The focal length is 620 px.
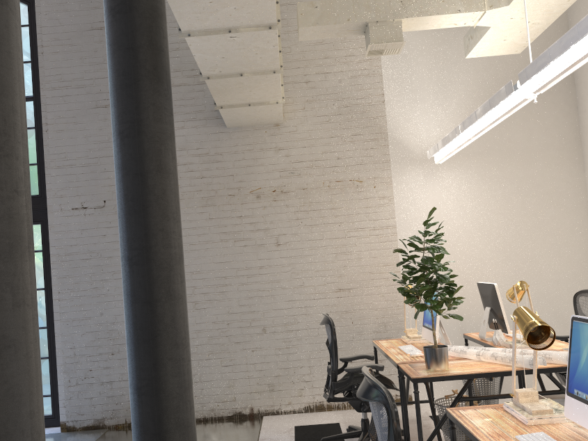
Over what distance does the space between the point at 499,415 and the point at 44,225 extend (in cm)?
533

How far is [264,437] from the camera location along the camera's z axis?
5473 millimetres

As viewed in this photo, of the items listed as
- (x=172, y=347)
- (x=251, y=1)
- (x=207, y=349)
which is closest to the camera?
(x=251, y=1)

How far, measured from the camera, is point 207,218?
6413 mm

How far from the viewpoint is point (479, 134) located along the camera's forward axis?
4816mm

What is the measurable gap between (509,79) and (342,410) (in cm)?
384

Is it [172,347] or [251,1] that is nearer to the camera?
[251,1]

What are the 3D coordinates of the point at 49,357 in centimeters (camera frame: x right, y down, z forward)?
(-263, 147, 655)

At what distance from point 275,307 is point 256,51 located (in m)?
2.91

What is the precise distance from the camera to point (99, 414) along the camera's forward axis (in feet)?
20.5

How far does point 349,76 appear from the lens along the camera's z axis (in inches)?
257

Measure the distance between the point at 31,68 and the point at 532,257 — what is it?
5757 mm

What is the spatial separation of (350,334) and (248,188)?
1836mm

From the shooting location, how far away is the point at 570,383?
2.53 metres

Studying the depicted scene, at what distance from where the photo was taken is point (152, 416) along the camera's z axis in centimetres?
486

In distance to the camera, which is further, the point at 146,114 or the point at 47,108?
the point at 47,108

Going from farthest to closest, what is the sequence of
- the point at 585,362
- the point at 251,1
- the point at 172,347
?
the point at 172,347 → the point at 251,1 → the point at 585,362

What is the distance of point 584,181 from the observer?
6.45 m

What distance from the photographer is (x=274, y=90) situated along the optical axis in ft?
17.3

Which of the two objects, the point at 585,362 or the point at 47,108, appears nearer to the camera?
the point at 585,362

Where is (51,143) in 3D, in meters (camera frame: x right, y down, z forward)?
(-2.56, -0.81, 6.47)

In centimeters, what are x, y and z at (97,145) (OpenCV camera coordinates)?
(-207, -79, 647)

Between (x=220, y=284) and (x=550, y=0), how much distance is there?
3931 mm
